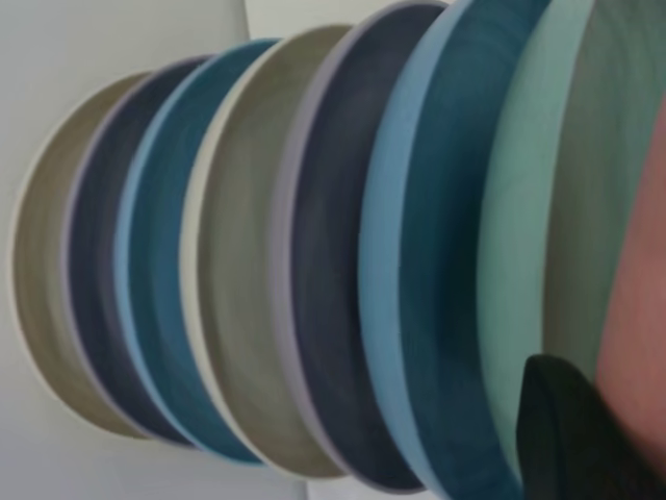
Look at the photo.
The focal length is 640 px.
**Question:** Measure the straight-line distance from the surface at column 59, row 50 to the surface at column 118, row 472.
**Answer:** I'd say 9.5 inches.

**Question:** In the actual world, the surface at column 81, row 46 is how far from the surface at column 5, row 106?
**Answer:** Close to 2.2 inches.

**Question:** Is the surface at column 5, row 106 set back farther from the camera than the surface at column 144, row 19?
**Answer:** nope

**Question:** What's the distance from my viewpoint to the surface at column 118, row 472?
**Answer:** Somewhere near 14.5 inches.

